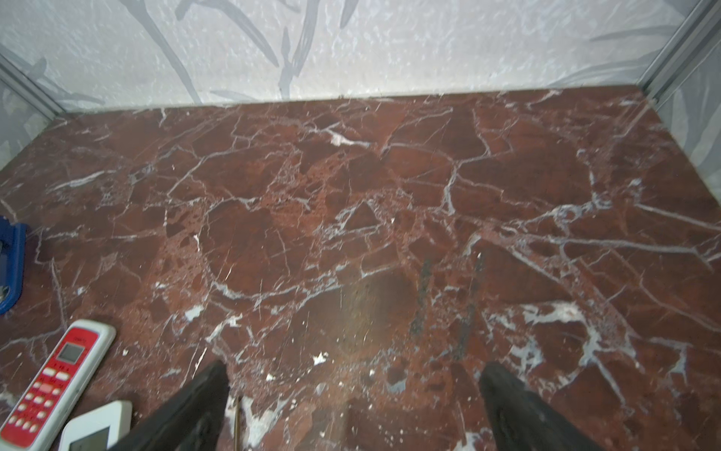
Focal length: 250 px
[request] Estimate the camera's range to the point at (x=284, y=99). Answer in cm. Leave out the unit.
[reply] 51.6
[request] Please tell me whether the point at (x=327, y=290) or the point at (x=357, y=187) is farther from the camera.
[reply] point at (x=357, y=187)
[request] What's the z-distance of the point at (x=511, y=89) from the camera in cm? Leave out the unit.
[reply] 41.2
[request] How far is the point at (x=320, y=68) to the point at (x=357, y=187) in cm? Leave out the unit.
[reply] 25.2
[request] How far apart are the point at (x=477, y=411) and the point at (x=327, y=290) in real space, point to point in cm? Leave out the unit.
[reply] 16.8
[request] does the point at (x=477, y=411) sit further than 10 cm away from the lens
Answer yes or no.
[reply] yes
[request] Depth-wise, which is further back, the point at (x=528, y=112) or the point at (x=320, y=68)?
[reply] point at (x=320, y=68)
